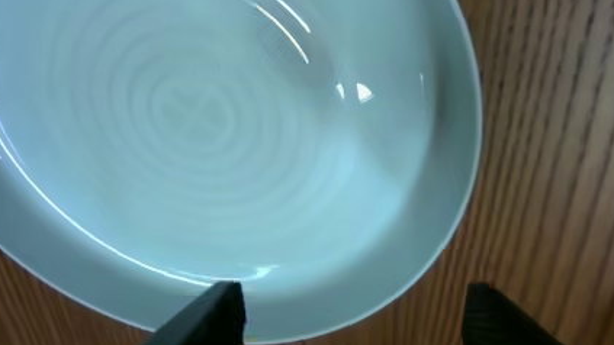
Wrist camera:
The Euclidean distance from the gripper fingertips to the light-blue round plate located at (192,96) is 9 centimetres.
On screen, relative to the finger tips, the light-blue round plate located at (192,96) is higher.
